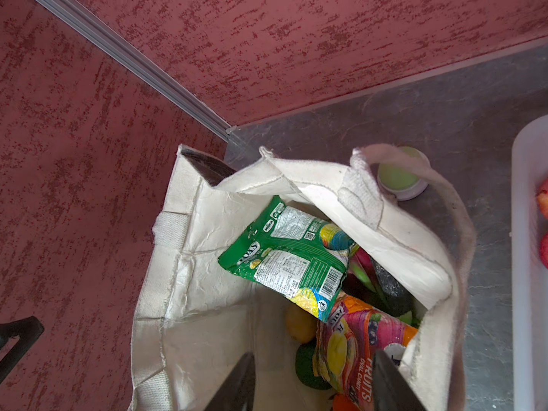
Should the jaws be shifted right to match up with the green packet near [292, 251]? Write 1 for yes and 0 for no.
0
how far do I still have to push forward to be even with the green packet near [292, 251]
Roughly 0.218m.
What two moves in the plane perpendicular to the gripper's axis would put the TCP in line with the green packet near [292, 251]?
0.019m left / 0.093m down.
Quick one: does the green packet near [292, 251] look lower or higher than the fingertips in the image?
Higher.
